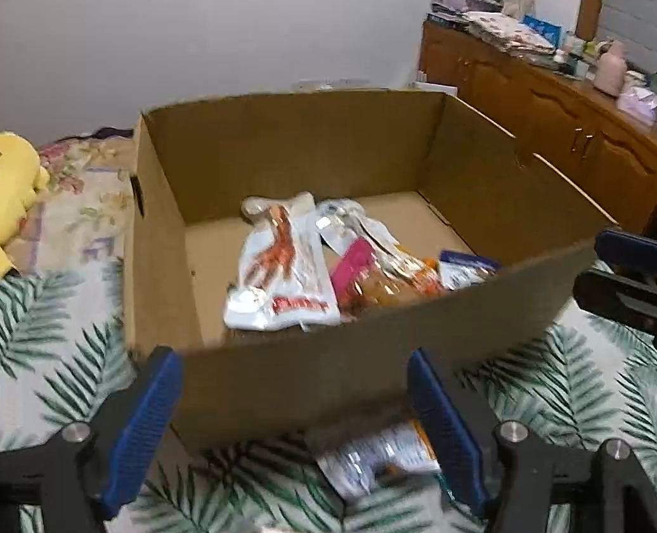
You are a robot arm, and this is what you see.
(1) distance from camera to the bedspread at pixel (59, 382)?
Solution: around 22.9 centimetres
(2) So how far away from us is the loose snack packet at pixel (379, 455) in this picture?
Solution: around 20.7 centimetres
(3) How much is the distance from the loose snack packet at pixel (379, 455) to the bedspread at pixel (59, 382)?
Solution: around 23.0 centimetres
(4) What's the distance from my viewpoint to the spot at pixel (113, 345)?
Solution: around 26.1 centimetres
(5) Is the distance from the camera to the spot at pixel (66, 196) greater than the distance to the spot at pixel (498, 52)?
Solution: no
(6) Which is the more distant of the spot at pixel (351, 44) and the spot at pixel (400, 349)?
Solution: the spot at pixel (351, 44)
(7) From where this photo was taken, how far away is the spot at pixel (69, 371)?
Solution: around 23.8 centimetres
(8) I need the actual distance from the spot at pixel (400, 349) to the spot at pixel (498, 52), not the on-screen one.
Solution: around 180.7 centimetres
